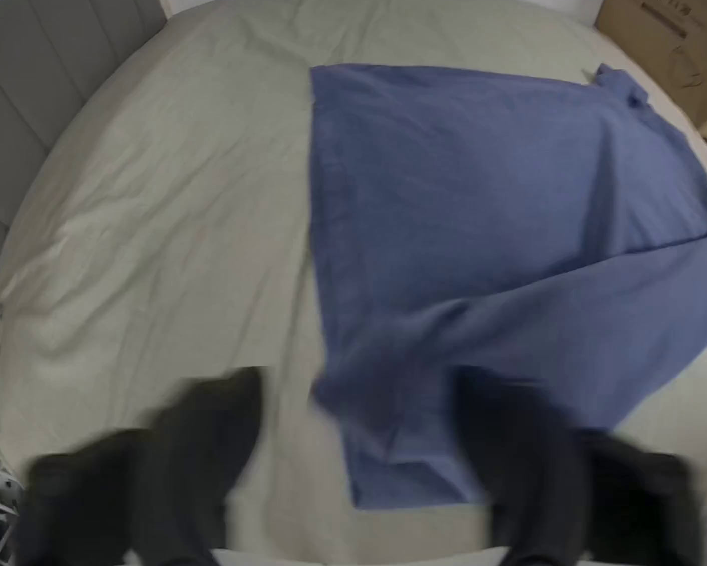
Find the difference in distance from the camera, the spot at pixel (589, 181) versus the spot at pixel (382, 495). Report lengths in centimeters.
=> 6.5
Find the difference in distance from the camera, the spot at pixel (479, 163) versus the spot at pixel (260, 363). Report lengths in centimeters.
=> 4.6
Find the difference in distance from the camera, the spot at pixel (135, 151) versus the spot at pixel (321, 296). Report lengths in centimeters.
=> 6.3
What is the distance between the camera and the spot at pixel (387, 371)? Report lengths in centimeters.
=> 15.4
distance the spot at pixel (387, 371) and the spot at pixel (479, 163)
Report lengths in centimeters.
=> 17.8
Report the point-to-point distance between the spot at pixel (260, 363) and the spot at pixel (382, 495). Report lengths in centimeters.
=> 10.6
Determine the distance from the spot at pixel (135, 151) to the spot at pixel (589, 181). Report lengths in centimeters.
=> 48.2
